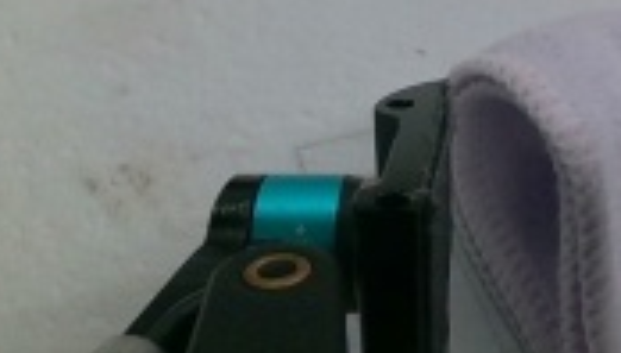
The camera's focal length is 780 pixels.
**Question:** Where along the depth axis is the spot at pixel (x=44, y=197), counting from the camera?
**Answer:** About 13.5 cm.

**Question:** What is the distance between the camera and the spot at pixel (x=183, y=165)?
**Answer:** About 14.1 cm.

**Question:** What is the distance between the spot at pixel (x=44, y=197) and the spot at pixel (x=601, y=287), measured point to point?
**Answer:** About 8.9 cm.

